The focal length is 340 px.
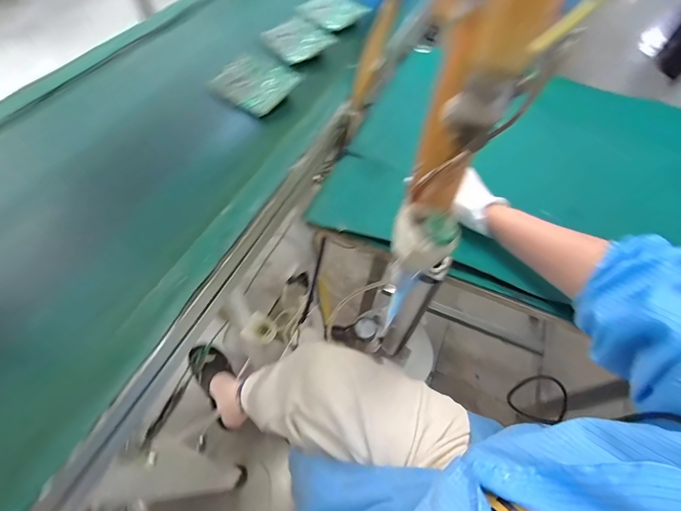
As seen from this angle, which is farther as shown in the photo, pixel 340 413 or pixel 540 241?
pixel 340 413

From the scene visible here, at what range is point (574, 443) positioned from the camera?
9.42 inches

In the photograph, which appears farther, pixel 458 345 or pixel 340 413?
pixel 458 345

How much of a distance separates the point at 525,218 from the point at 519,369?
0.83 m

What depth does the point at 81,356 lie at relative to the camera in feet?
1.64

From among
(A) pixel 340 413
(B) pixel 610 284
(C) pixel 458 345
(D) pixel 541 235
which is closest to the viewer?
(B) pixel 610 284

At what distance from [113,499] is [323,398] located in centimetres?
26.7

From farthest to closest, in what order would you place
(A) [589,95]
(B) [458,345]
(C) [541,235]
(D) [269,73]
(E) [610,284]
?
1. (B) [458,345]
2. (A) [589,95]
3. (D) [269,73]
4. (C) [541,235]
5. (E) [610,284]

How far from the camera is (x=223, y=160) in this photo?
624mm

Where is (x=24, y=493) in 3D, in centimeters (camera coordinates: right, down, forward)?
(-34.5, 25.9, 36.7)

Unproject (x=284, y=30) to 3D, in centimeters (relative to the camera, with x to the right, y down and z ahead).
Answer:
(-11.2, -45.3, 67.7)

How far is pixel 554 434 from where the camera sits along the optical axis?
25.4cm

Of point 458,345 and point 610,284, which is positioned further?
point 458,345

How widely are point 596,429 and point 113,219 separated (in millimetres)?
689

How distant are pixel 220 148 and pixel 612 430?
0.64m

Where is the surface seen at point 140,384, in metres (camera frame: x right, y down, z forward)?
(-0.195, 0.126, 0.330)

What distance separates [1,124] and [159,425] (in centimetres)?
52.0

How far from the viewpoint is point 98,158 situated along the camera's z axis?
566mm

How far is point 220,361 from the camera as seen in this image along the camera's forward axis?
36.03 inches

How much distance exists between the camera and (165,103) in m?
0.58

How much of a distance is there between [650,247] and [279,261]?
3.265ft

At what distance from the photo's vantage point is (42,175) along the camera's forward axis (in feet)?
1.71

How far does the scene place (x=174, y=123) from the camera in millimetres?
598
